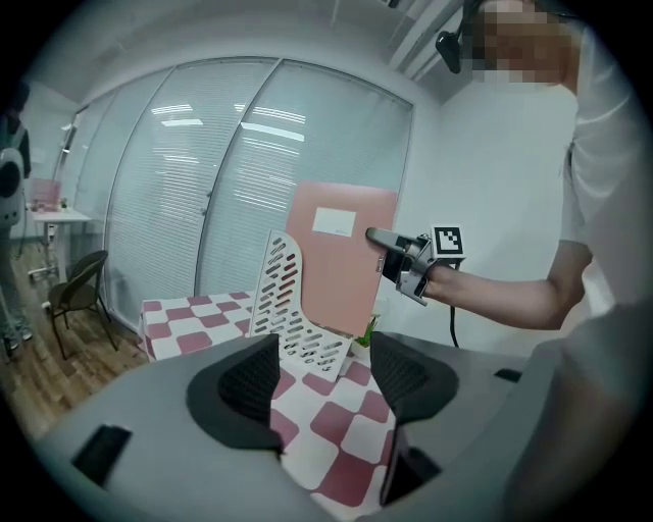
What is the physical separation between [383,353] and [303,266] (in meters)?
0.277

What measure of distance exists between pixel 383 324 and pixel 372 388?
74.8 cm

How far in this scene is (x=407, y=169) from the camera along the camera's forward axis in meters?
0.877

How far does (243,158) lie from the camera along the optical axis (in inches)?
29.09

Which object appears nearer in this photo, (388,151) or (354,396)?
(354,396)

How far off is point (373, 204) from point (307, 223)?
151 millimetres

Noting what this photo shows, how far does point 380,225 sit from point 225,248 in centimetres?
87.3

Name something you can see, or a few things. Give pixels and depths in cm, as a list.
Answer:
- folder (342, 254): 31.7 cm
- file holder (291, 310): 34.5 cm

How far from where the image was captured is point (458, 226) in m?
0.233

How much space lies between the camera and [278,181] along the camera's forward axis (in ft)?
2.611

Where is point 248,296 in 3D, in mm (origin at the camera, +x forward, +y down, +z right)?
(649, 171, -375)

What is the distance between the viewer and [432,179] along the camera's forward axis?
0.908 metres

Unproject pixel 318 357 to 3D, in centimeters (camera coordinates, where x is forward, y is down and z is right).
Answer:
(33.0, 23.5, -2.7)

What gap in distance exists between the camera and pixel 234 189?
759mm

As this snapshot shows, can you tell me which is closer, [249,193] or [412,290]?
[412,290]

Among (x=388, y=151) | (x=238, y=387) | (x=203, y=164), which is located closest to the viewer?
(x=238, y=387)

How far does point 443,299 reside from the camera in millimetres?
259

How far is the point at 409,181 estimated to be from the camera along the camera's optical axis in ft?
2.923
